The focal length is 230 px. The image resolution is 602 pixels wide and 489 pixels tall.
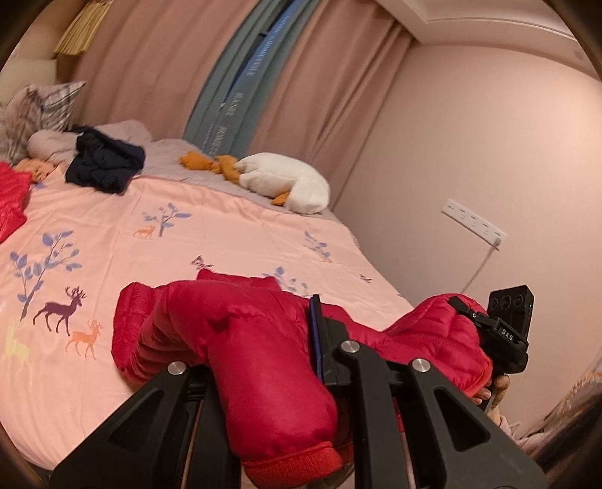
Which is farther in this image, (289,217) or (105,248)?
(289,217)

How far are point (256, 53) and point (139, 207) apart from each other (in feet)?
4.142

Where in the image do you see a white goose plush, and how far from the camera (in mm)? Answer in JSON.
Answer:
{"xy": [286, 181], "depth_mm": 1024}

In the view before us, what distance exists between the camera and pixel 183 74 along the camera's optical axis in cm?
100.1

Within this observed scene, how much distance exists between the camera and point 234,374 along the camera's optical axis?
63 mm

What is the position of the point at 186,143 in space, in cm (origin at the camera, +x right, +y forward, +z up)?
(-69.5, 122.6, 62.9)

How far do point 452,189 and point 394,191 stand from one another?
434mm

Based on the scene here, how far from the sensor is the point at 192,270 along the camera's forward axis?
0.488 meters

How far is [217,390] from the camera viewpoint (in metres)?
0.063

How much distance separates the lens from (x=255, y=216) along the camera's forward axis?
0.896 m

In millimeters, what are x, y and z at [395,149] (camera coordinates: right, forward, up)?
(688, 1452, 674)

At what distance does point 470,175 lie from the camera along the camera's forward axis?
96.4cm

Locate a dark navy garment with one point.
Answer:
(104, 164)

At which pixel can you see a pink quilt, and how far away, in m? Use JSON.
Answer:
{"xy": [188, 241], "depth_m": 0.579}

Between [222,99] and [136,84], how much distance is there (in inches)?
23.58

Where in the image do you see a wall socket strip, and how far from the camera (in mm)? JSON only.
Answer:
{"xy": [474, 224], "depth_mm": 926}

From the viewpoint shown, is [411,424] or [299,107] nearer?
[411,424]

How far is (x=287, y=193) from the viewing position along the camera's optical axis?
104.7 cm

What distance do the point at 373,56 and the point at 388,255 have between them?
155.3 centimetres

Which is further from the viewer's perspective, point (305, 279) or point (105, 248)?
point (305, 279)

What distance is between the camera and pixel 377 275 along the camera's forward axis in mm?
944
